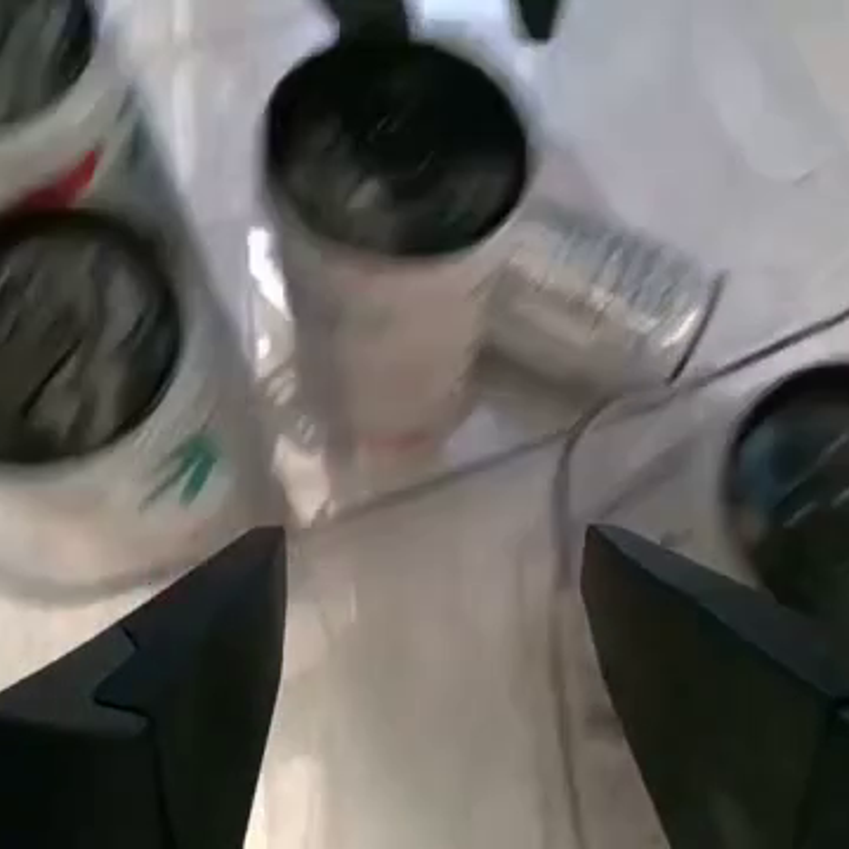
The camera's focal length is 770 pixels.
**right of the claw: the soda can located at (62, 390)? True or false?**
false

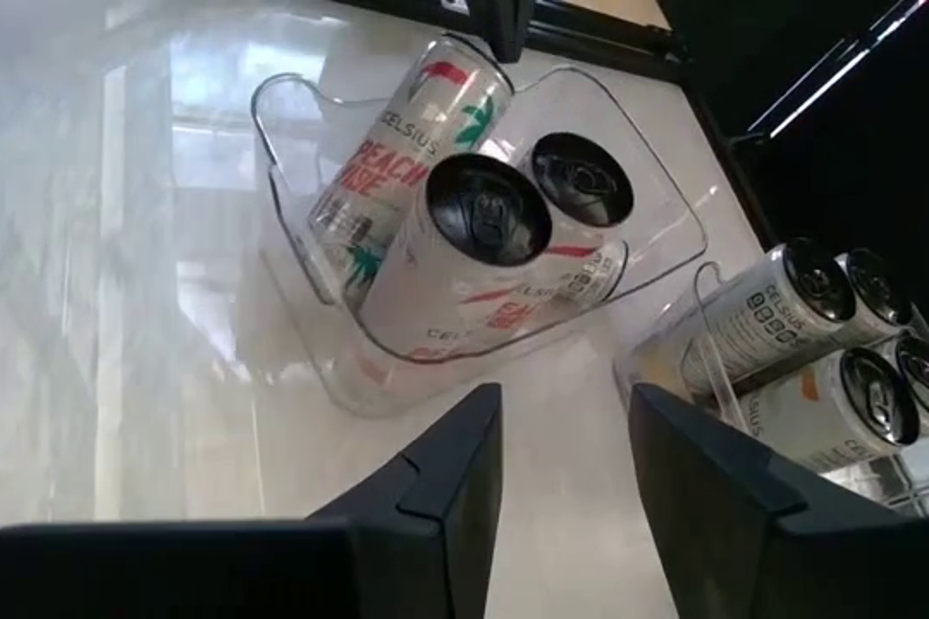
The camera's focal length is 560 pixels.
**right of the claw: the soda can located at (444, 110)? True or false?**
false

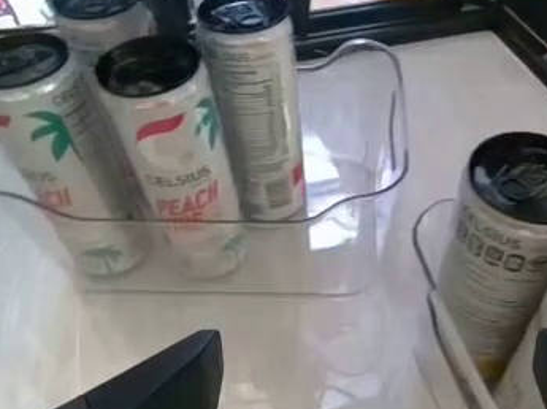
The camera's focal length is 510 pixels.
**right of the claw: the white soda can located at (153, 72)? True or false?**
false

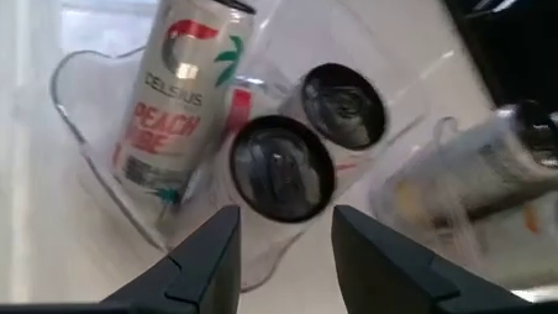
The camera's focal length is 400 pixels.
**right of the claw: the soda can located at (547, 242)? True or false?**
true

